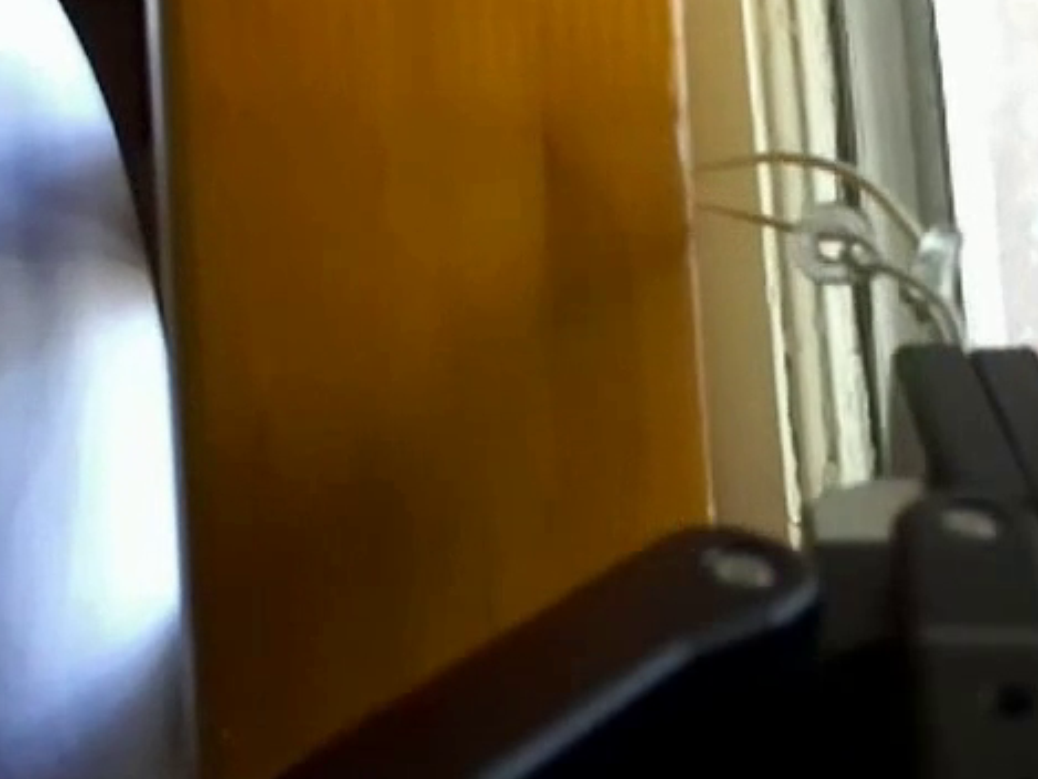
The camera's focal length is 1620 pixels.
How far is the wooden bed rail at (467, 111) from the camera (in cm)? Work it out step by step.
Real size ≈ 6.1 cm
Endpoints: (164, 129), (674, 100)
Size in the image = √((674 - 164)² + (129 - 100)²) = 511 px
Depth = focal length · real size / size in the image = 1620 · 6.1 / 511 = 19.3 cm
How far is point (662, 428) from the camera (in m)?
0.201
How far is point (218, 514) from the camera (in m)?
0.177
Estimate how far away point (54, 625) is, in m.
0.284
